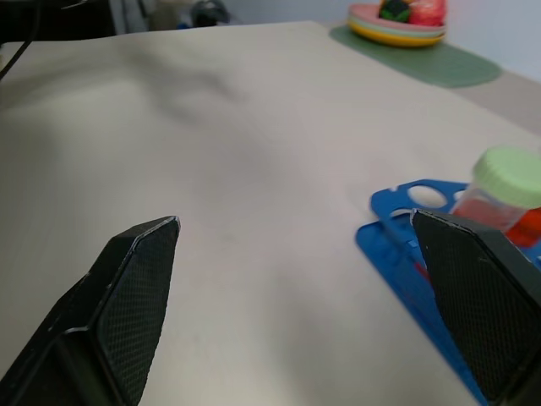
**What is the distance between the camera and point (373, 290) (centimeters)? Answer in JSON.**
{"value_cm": 23.8}

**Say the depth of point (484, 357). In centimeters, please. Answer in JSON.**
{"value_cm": 6.8}

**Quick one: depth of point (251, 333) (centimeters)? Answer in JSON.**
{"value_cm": 20.9}

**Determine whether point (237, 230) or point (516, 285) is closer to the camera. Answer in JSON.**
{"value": "point (516, 285)"}

